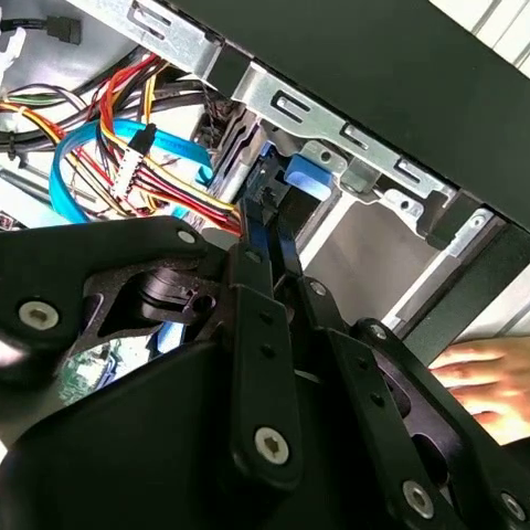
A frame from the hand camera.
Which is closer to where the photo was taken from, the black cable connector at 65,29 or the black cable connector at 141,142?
The black cable connector at 141,142
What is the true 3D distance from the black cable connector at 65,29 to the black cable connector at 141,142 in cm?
17.7 cm
